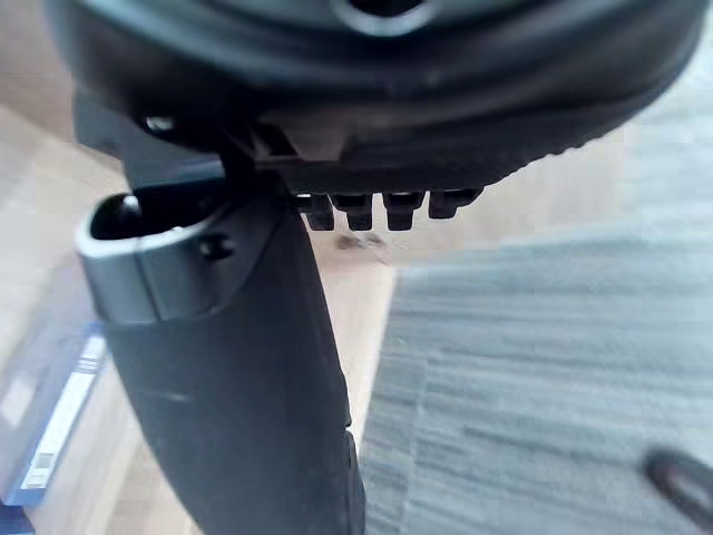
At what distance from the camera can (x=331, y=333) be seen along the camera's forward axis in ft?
0.257

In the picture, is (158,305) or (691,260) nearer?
(158,305)

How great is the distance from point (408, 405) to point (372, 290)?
0.240m

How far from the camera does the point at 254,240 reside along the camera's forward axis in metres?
0.055

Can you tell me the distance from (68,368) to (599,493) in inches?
27.72

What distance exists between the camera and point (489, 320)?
666 millimetres

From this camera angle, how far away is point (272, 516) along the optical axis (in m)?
0.070

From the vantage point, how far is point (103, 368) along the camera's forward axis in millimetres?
383

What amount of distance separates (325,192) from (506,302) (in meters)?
0.661

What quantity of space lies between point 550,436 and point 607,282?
0.927ft

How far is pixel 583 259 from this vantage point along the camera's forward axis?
63.0 cm

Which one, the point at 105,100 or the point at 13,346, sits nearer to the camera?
the point at 105,100

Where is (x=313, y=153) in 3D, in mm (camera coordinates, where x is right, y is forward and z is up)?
(-9, 60, 21)

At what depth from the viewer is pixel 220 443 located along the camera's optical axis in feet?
0.197

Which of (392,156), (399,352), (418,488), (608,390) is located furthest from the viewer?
(399,352)

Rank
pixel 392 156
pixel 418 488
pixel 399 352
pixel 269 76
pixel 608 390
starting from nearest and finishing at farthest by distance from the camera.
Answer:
pixel 269 76 → pixel 392 156 → pixel 608 390 → pixel 418 488 → pixel 399 352

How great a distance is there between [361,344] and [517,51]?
0.682m

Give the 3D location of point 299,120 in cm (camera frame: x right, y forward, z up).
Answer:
(-1.0, 5.2, 2.3)

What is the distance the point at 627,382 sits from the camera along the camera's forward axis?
20.33 inches

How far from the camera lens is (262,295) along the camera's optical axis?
0.056 metres

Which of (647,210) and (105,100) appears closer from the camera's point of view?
(105,100)

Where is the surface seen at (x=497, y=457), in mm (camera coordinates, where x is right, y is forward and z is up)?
(222, 559, -307)

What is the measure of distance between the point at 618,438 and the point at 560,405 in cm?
8.3
